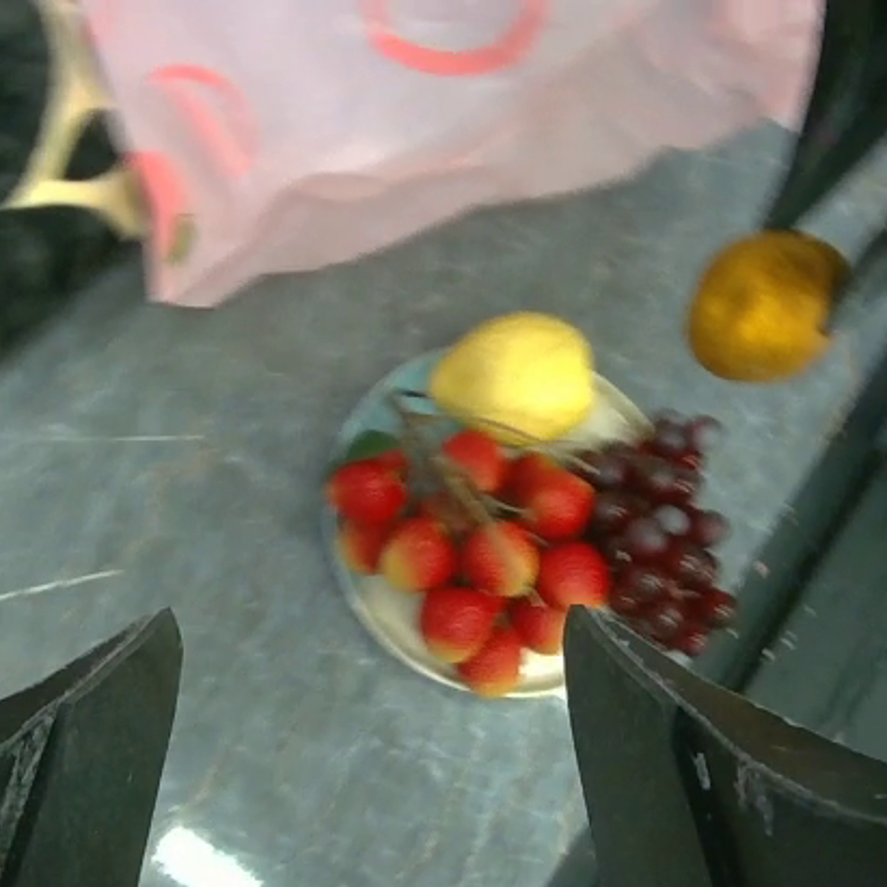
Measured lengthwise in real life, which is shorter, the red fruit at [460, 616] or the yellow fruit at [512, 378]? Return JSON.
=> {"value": "red fruit"}
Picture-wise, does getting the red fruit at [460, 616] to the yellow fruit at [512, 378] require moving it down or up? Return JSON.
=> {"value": "up"}
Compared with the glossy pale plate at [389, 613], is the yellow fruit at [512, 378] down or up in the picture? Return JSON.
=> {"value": "up"}
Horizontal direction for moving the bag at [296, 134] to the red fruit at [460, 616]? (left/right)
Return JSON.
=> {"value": "right"}
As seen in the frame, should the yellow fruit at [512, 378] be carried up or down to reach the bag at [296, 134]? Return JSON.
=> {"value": "up"}
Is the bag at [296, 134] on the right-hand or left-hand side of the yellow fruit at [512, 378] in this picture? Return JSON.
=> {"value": "left"}
